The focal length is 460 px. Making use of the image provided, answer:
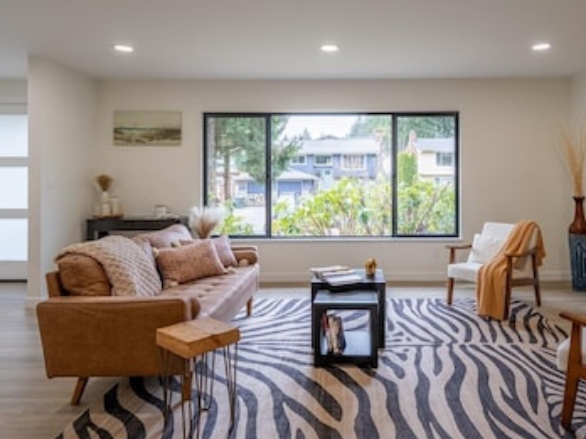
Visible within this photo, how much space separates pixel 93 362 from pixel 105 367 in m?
0.07

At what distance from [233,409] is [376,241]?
10.9ft

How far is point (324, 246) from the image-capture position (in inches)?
221

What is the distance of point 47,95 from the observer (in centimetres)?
477

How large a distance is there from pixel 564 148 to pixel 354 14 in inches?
137

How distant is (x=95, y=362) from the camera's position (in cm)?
275

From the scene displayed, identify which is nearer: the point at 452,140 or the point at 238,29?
the point at 238,29

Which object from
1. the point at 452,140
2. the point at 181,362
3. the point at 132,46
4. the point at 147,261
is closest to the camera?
the point at 181,362

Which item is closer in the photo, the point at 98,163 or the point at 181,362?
the point at 181,362

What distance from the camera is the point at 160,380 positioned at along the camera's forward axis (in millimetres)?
3111

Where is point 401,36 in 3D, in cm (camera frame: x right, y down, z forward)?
(91, -153, 365)

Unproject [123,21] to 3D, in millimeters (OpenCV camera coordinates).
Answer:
(-1254, -1505, 3522)

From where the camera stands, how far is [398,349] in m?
3.42

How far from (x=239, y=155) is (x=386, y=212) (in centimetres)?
196

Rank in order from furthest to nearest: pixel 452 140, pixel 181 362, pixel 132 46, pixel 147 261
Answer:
pixel 452 140, pixel 132 46, pixel 147 261, pixel 181 362

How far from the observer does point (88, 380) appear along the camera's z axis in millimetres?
3143

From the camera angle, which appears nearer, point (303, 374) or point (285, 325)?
point (303, 374)

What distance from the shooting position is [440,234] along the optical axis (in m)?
5.61

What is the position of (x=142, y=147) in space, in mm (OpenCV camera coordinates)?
(-1786, -901, 5790)

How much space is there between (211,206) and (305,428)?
379cm

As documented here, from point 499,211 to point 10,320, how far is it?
514 centimetres

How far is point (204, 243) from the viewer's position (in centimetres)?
425

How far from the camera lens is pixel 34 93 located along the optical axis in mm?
4637
